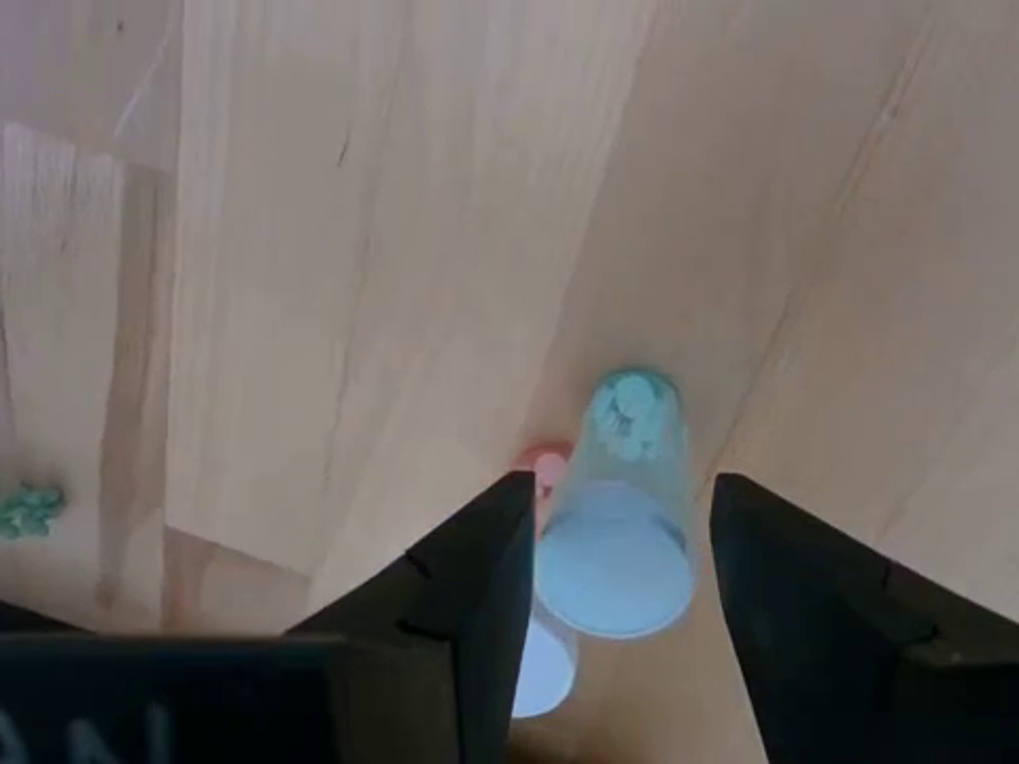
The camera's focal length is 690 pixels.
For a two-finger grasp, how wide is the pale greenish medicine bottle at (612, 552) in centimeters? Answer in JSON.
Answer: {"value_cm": 2.3}
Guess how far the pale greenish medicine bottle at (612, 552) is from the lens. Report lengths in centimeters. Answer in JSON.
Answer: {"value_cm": 10.5}
